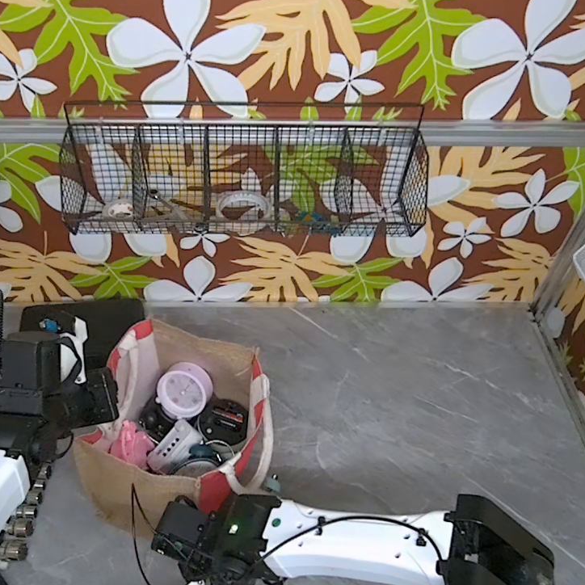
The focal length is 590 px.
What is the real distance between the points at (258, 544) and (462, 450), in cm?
58.1
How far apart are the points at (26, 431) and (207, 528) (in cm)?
22.2
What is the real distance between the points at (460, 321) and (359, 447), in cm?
39.3
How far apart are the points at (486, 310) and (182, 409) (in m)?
0.693
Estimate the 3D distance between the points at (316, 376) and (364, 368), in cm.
9.6
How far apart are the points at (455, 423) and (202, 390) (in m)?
0.468
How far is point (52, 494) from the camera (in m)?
0.966
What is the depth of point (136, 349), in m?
0.868
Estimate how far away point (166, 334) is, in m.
0.880
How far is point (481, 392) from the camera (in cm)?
109.9
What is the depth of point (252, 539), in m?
0.583
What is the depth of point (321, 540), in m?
0.550
